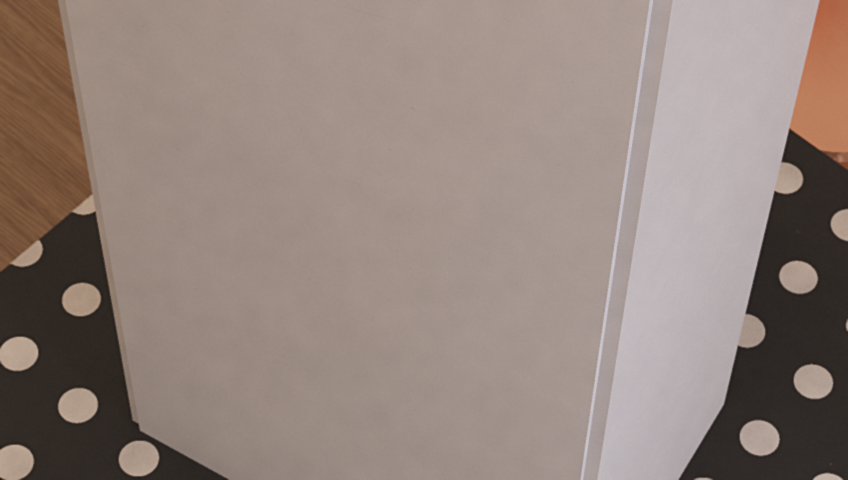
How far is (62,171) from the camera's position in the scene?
2676 mm

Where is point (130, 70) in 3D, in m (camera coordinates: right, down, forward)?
(-0.141, -0.082, 1.226)

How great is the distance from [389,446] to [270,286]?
130mm

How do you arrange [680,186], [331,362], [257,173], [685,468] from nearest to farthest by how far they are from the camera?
1. [680,186]
2. [257,173]
3. [331,362]
4. [685,468]

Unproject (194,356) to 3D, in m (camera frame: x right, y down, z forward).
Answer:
(-0.130, 0.066, 1.445)

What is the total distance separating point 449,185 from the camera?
1147 mm

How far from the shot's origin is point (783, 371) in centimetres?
160.5

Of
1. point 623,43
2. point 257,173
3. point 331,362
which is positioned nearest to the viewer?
point 623,43

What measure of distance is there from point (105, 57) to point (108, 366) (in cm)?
41.0

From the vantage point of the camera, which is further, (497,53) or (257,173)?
(257,173)

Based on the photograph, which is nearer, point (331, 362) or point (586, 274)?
point (586, 274)

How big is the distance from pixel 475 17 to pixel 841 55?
1.216m

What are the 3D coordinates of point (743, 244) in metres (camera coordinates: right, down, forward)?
(0.173, 0.002, 1.375)

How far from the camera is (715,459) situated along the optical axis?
157.1cm

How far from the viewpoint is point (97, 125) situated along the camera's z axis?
1289mm

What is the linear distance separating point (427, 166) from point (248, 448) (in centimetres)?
40.8

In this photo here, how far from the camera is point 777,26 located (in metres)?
1.174

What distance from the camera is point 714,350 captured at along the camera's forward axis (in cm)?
145.5

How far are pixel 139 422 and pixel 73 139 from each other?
116.8 cm

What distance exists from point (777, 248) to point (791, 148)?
80 mm

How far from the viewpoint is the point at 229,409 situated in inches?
58.13

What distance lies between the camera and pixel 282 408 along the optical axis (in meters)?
1.435

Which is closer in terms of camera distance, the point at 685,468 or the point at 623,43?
the point at 623,43
